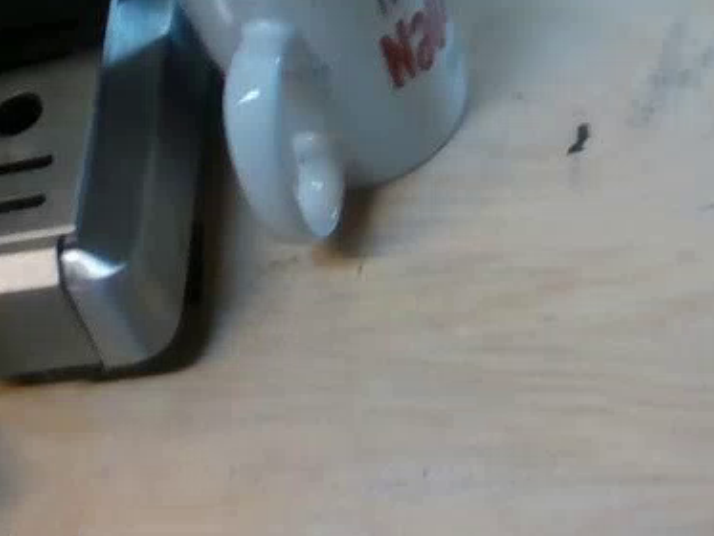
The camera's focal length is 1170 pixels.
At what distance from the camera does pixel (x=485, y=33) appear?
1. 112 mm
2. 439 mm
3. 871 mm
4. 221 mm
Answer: 2.
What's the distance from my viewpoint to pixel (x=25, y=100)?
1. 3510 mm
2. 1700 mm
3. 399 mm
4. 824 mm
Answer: 3.
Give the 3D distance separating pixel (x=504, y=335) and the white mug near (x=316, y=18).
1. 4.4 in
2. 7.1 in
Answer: 1.
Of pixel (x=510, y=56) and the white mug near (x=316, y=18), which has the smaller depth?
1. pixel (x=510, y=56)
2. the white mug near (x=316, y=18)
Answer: 2.
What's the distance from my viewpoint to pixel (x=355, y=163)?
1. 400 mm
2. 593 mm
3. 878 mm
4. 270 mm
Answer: 1.
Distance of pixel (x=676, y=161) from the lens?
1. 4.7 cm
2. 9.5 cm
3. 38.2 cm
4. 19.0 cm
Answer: 3.
